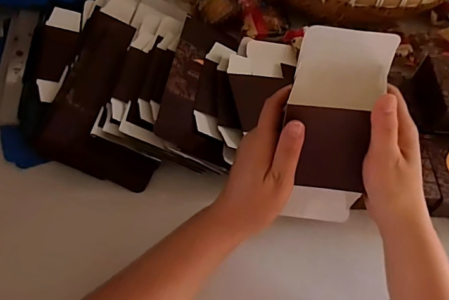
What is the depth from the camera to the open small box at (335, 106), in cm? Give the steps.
Edges: (332, 27), (289, 204)
Actual size across the line of sight ≈ 17.2 cm
Size in the image = √((332 - 289)² + (204 - 27)²) = 182 px
Focal length ≈ 400 px
Depth = focal length × actual size / size in the image = 400 × 17.2 / 182 = 37.8 cm
